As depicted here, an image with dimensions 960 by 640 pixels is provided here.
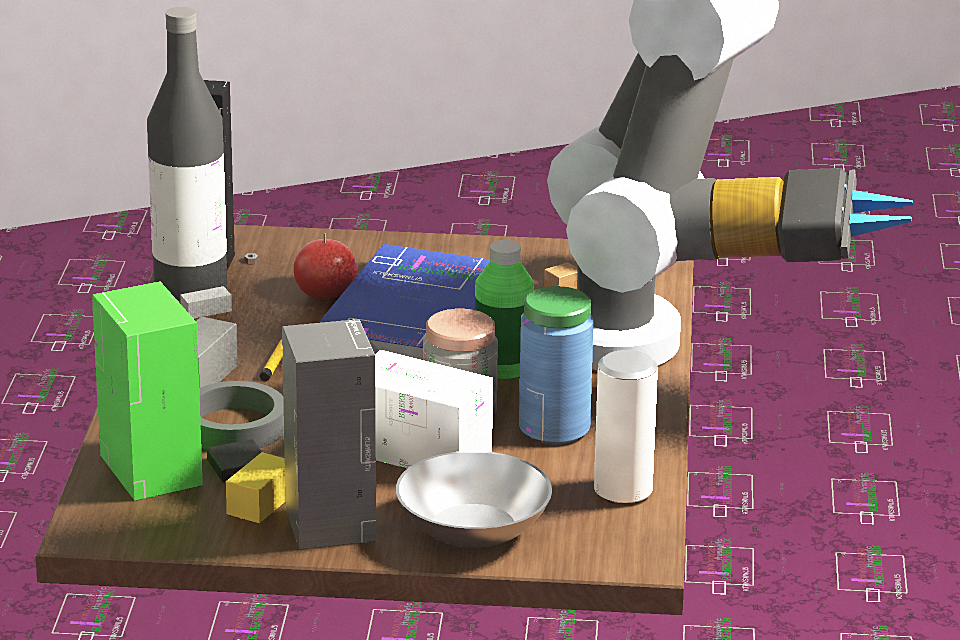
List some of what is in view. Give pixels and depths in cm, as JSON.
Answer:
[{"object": "pen", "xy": [272, 363], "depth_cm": 287.5}, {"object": "block", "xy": [207, 302], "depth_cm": 298.2}]

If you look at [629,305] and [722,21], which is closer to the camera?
[722,21]

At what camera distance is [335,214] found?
17.775ft

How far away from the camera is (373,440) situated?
8.359ft

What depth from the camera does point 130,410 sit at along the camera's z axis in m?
2.611

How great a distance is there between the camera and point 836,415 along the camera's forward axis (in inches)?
186.70

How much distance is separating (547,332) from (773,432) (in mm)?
2037

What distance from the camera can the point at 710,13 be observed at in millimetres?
2668

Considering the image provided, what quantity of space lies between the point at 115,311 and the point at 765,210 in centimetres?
59.6

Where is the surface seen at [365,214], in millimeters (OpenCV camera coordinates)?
(-211, -194, 5419)

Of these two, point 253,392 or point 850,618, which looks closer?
point 253,392

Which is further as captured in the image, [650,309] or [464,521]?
[650,309]

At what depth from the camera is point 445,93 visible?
5.574 metres

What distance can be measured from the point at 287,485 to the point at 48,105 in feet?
9.120

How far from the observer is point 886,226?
2689mm

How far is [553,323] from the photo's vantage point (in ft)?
8.844

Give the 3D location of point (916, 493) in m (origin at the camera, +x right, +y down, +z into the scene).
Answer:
(0.670, 0.266, 4.519)

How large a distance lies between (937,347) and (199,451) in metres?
2.519
